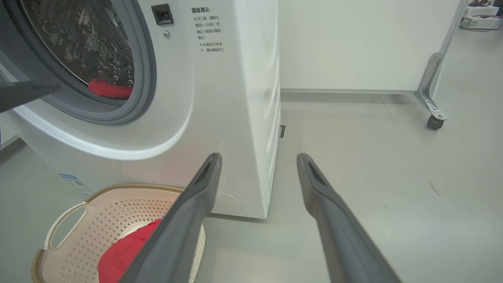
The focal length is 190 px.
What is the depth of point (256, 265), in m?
0.39
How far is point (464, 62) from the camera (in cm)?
103.1
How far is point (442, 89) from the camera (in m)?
0.84
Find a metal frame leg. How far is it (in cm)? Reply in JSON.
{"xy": [439, 117], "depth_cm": 62.6}
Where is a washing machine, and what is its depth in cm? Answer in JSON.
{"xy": [186, 51], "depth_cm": 22.7}
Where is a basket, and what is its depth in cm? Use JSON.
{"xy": [126, 205], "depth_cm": 45.4}
